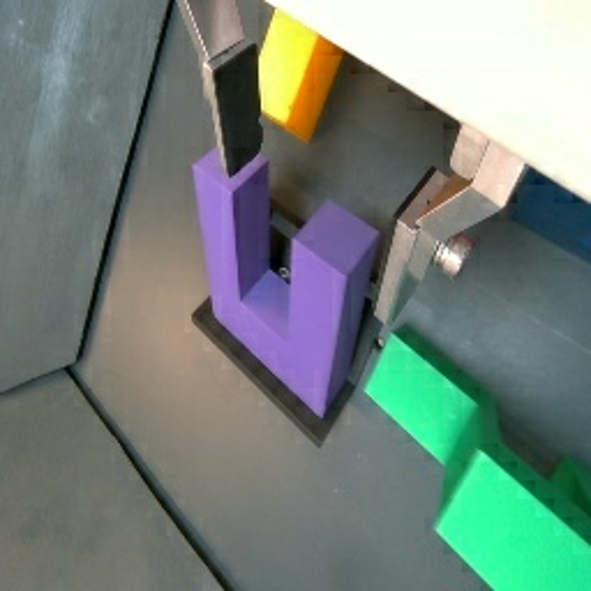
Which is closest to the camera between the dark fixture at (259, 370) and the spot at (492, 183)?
the spot at (492, 183)
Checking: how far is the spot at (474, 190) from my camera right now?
around 10.3 cm
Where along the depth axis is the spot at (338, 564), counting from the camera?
around 26.1 cm
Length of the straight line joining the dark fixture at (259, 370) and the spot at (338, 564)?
around 12.3 cm
